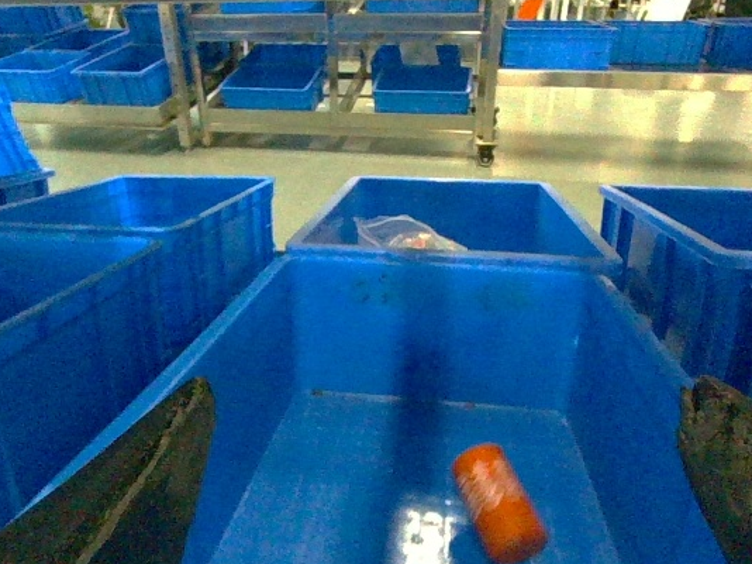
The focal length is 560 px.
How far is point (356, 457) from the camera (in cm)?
52.7
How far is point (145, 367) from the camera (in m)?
0.616
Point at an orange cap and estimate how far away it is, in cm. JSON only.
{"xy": [499, 502], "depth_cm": 42.4}
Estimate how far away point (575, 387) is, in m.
0.568
